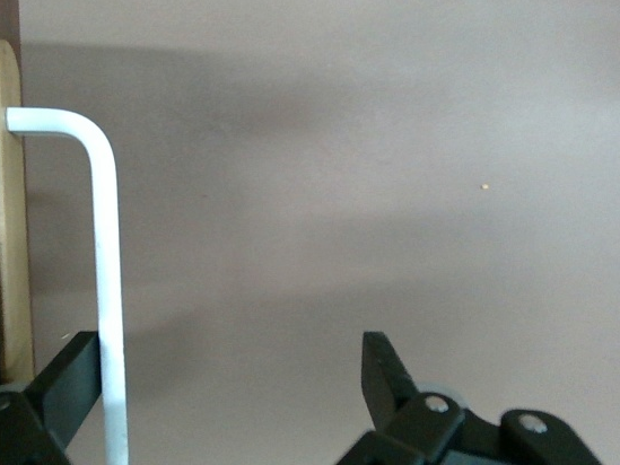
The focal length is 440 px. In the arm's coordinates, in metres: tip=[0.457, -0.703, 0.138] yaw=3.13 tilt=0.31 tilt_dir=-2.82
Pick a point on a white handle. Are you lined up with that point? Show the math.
White handle: pixel (107, 263)
Spot straight below the gripper: (186, 292)
Gap right in the picture ≈ -0.043 m
Gap up in the picture ≈ 0.042 m
Picture right, in the arm's axes = (cos(yaw), sin(yaw)) = (cos(3.13), sin(3.13)) = (-1.000, 0.012)
Picture up, in the arm's axes = (-sin(yaw), cos(yaw)) = (-0.012, -1.000)
Move = gap right × picture right + gap up × picture up = -0.043 × (-1.000, 0.012) + 0.042 × (-0.012, -1.000) = (0.042, -0.043) m
New position = tip + move = (0.457, -0.703) + (0.042, -0.043) = (0.499, -0.746) m
Length of the move = √(0.042² + (-0.043)²) = 0.060 m
Lined up (within 0.02 m)? 0.060 ≥ 0.02, so no
